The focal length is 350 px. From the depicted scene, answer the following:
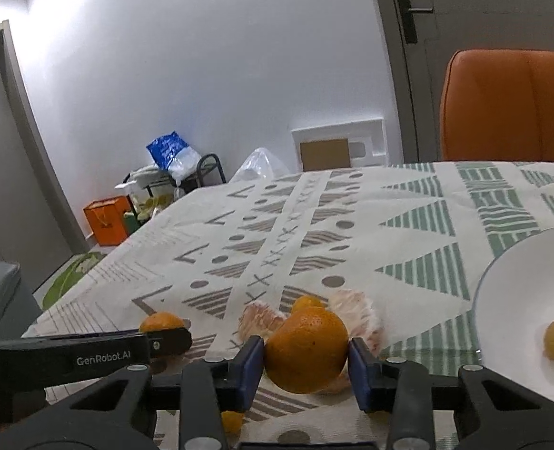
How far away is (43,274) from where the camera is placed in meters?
2.27

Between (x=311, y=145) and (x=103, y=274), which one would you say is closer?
(x=103, y=274)

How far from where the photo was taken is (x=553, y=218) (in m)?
0.27

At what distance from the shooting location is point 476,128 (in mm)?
571

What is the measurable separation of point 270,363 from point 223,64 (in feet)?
6.06

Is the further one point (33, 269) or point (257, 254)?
point (33, 269)

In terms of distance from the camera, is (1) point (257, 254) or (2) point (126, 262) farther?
(2) point (126, 262)

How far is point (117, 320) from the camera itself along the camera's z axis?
317 millimetres

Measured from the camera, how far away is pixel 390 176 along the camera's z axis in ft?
1.49

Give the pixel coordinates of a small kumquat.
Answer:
(306, 303)

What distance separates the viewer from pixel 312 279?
293mm

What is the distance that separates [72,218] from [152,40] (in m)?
1.50

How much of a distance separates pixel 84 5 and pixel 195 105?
1148mm

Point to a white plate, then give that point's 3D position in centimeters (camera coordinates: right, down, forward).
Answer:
(536, 269), at (17.8, 2.7, 19.5)

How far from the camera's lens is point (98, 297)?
0.37 metres

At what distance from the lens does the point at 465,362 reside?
0.589ft

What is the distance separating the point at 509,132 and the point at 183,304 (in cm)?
65.9

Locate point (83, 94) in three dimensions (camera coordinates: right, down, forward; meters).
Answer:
(-1.356, -0.930, 2.090)

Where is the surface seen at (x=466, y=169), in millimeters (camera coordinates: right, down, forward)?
(247, -79, 419)

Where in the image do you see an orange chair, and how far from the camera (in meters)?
(536, 107), 0.566 meters
